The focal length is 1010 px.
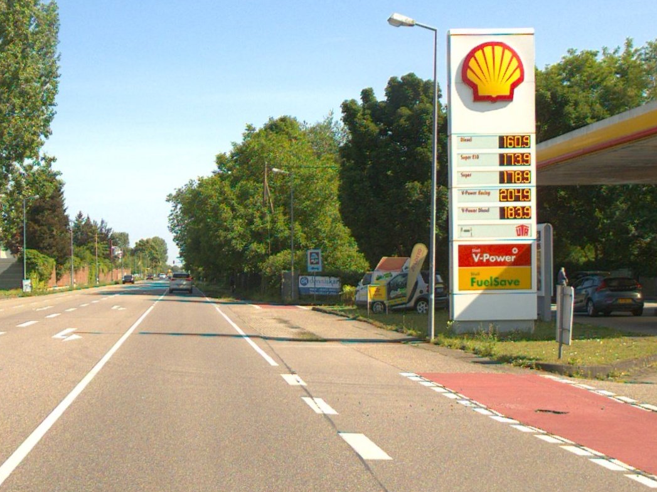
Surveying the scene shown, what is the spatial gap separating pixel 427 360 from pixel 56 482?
1233 cm

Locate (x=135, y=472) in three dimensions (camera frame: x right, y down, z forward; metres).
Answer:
(-1.45, 1.63, 7.53)

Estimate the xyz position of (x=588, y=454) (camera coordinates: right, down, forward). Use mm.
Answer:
(2248, 1730, 9011)

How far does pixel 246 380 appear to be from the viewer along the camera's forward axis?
48.0ft

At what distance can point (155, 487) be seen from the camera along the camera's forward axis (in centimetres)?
700

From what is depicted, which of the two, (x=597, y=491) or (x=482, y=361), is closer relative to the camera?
(x=597, y=491)

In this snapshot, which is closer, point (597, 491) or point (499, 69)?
point (597, 491)

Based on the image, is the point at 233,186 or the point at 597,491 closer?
the point at 597,491

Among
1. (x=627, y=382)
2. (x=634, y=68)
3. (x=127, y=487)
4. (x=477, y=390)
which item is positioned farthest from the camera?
(x=634, y=68)

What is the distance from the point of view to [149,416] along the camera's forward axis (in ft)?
34.7

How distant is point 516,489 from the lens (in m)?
7.32

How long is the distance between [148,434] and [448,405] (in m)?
4.38

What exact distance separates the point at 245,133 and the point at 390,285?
42.4 metres

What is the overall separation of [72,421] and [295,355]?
954 cm

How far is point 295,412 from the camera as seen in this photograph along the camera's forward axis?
1116 cm

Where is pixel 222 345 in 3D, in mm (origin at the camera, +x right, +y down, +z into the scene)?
(-2245, 2014, 21268)

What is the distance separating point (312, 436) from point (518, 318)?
53.0 feet

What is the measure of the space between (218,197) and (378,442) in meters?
62.8

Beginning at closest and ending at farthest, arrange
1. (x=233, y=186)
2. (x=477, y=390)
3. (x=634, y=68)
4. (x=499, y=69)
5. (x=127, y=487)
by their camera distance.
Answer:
(x=127, y=487) → (x=477, y=390) → (x=499, y=69) → (x=634, y=68) → (x=233, y=186)

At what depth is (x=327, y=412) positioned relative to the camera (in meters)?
11.3

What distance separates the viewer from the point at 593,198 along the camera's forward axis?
55.6m

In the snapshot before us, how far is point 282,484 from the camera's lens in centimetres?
727

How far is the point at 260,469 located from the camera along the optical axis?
305 inches
